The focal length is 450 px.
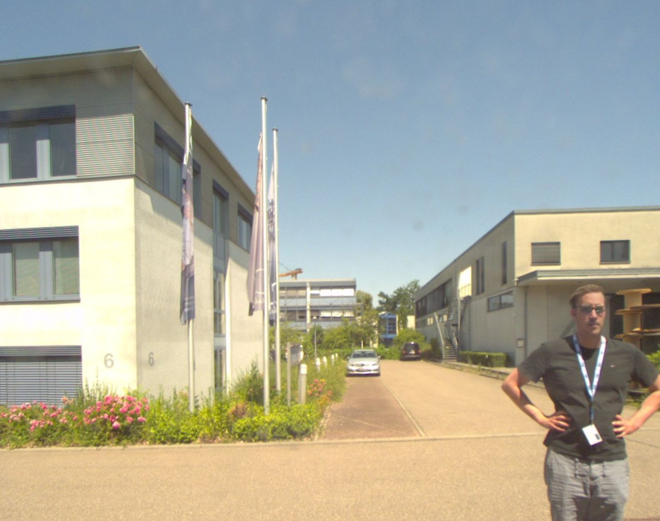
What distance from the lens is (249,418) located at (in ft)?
25.1

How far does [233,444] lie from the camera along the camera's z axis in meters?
7.56

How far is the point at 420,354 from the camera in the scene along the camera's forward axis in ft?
141

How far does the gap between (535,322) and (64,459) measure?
83.3ft

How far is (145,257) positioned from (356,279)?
48.8 metres

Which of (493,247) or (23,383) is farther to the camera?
(493,247)

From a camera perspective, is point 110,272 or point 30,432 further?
point 110,272

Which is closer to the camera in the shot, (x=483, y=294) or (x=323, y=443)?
(x=323, y=443)

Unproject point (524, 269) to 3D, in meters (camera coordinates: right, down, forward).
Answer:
(11.25, 0.66, 27.03)

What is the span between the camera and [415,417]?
10.1 metres

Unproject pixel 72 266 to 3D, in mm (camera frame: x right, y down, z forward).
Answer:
(-7017, 196, 12424)

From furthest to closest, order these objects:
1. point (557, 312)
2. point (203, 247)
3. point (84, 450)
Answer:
point (557, 312) → point (203, 247) → point (84, 450)

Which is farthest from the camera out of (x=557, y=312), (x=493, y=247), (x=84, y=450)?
(x=493, y=247)

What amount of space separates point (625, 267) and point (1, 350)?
2971 centimetres

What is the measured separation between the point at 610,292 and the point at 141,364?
2572 centimetres

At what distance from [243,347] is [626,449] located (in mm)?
19667

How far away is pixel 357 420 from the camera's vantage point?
9801 mm

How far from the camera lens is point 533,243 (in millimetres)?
27225

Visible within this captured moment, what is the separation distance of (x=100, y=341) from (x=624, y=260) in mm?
27531

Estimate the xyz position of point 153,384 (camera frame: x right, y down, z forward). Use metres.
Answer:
(-5.00, 3.47, 12.29)

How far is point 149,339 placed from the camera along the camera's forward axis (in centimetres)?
1236

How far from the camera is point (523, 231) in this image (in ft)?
89.8

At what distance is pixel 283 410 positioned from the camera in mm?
9267
